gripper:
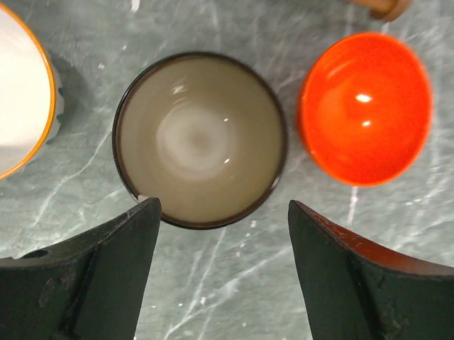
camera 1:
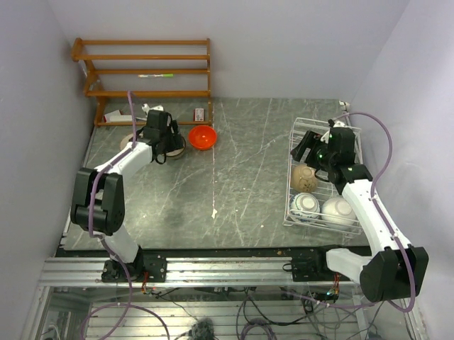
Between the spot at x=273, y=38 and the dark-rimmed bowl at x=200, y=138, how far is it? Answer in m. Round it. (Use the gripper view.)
0.11
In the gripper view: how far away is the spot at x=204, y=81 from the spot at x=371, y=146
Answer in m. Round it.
0.15
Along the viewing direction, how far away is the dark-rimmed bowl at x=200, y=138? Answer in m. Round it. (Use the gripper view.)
0.23
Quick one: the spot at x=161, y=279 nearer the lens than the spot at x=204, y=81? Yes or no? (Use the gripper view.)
No
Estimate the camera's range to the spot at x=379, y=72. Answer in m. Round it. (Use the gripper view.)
0.22
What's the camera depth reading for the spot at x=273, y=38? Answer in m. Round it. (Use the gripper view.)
0.24
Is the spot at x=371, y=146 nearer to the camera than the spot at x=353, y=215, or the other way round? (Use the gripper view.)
spot at x=371, y=146
